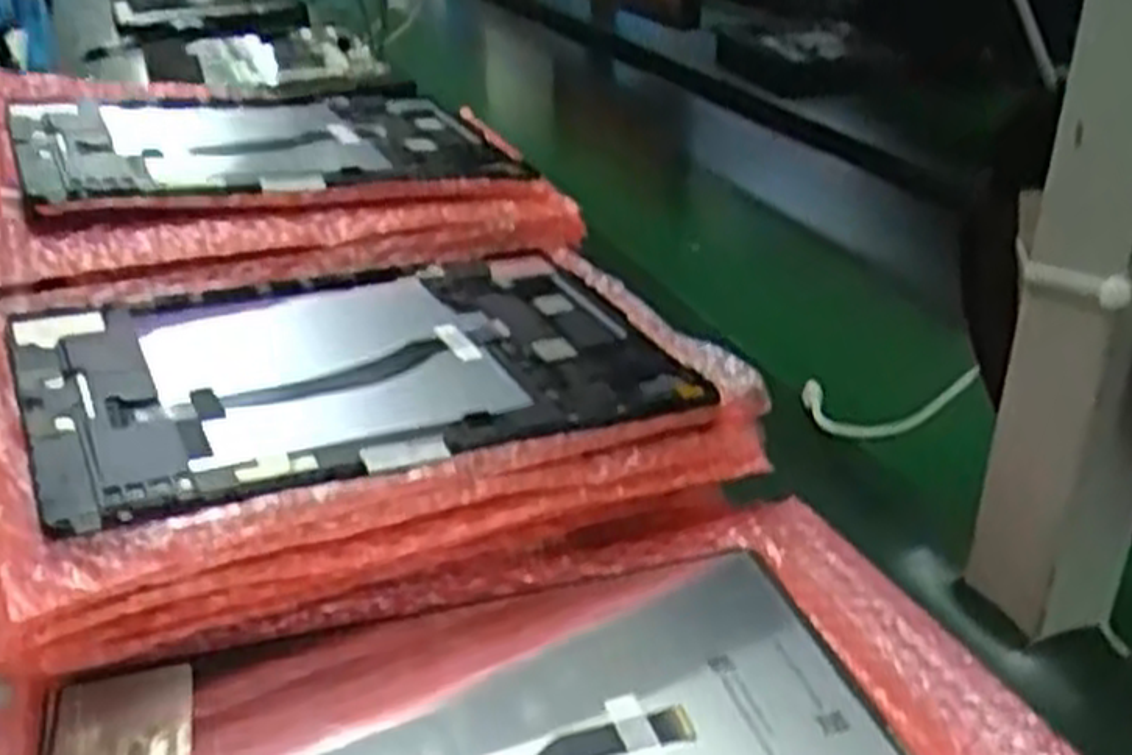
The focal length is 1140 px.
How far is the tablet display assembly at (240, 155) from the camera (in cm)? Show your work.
Edges: (19, 175), (525, 162)
Actual span ~ 27.8 cm
Span in the image = sqrt((525 - 19)**2 + (175 - 162)**2) = 506 px
Distance from the camera = focal length * actual span / span in the image = 1140 * 27.8 / 506 = 62.6 cm
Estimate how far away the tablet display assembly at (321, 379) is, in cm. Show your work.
Edges: (35, 503), (703, 378)
Actual span ~ 27.6 cm
Span in the image = sqrt((703 - 35)**2 + (503 - 378)**2) = 680 px
Distance from the camera = focal length * actual span / span in the image = 1140 * 27.6 / 680 = 46.3 cm
